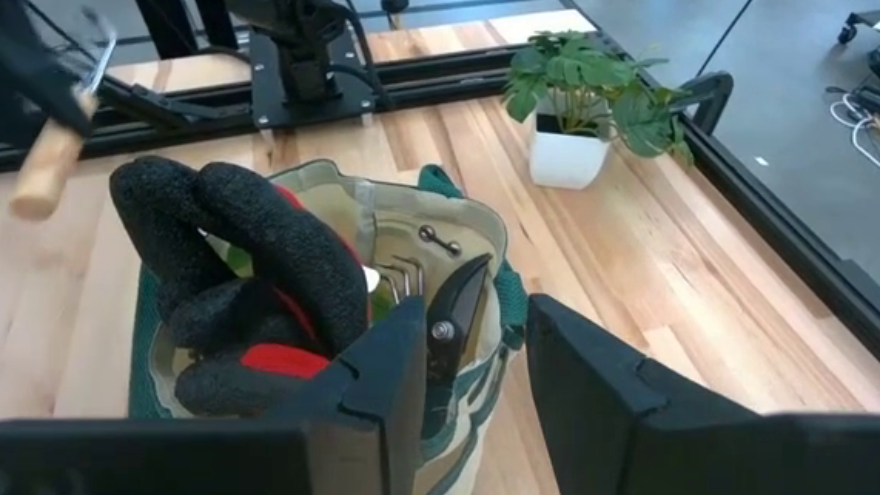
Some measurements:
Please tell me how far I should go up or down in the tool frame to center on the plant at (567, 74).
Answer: Up by 3.3 cm.
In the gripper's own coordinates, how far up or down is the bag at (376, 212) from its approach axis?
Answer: Down by 3.5 cm.
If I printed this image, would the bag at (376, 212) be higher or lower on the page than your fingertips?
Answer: Higher.
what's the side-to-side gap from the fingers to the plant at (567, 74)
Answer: Right by 9.2 cm.
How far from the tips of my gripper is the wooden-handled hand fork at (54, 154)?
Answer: 22.8 cm.
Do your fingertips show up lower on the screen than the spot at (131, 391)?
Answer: No.
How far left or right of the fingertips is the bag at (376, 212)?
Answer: Left by 4.3 cm.
